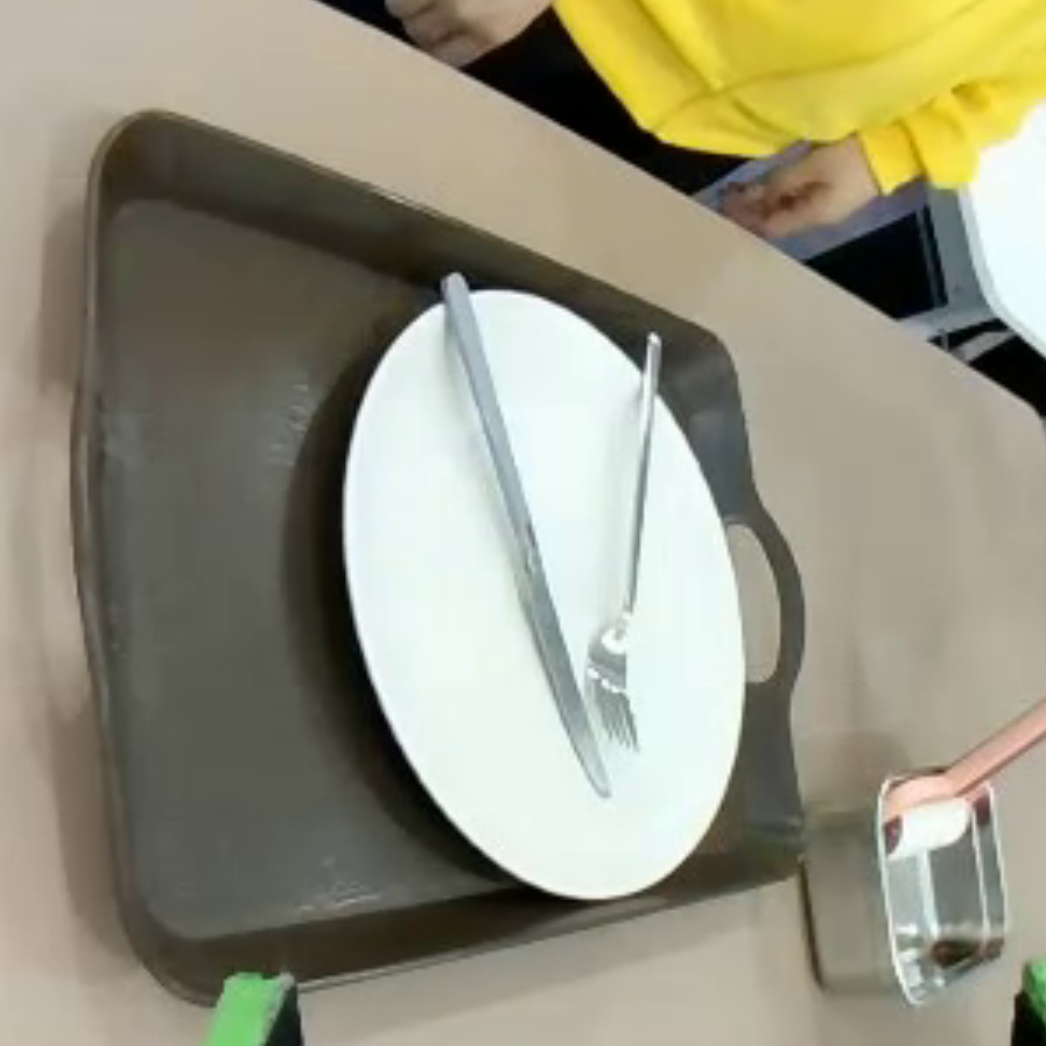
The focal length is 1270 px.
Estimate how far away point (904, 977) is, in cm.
64.7
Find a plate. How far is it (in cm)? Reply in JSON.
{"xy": [446, 638], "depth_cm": 46.6}
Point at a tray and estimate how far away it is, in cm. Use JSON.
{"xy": [281, 841], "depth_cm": 40.7}
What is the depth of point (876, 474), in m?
0.863
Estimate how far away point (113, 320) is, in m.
0.382
